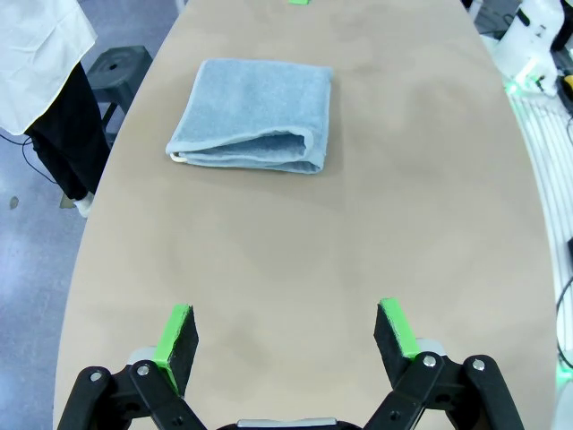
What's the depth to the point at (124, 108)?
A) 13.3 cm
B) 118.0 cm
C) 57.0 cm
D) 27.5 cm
B
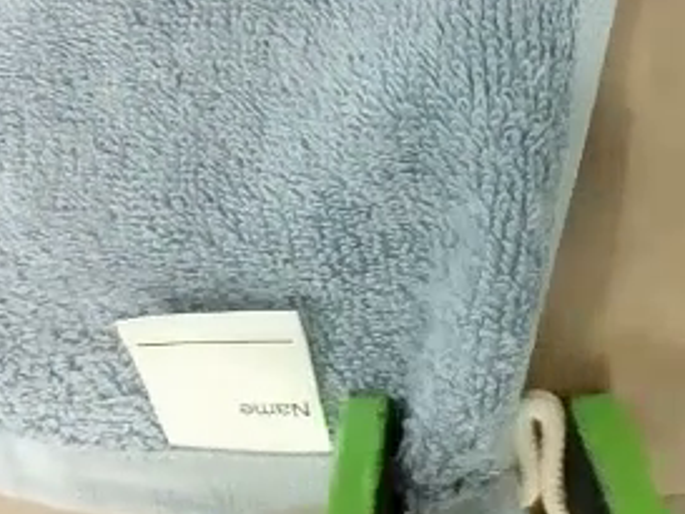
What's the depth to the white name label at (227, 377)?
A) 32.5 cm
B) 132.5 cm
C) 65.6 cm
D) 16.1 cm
D
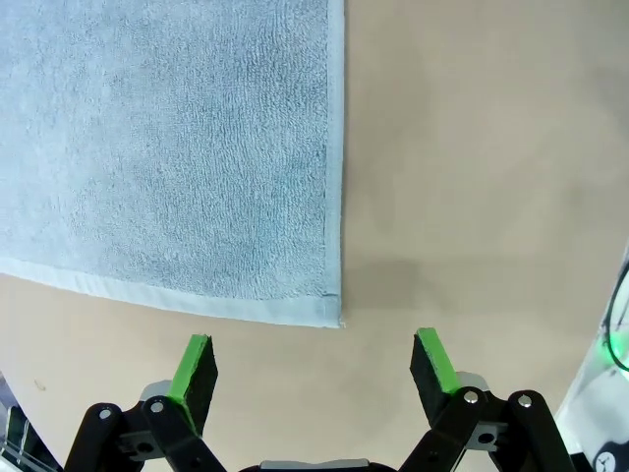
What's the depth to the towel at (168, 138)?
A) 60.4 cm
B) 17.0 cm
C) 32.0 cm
B
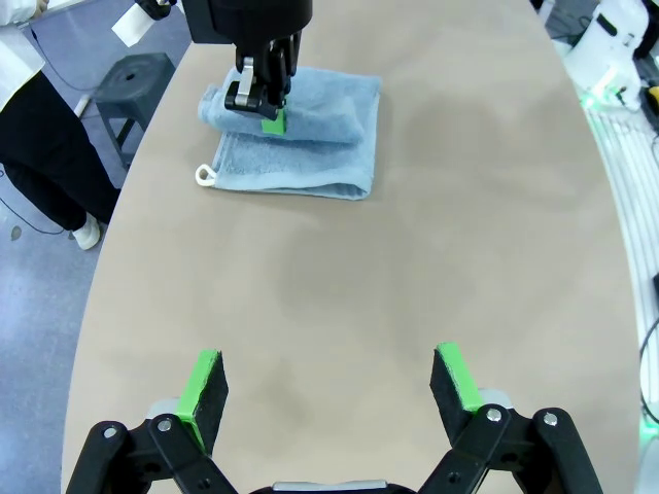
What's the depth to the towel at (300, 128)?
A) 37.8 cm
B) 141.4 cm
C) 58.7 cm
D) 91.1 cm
A
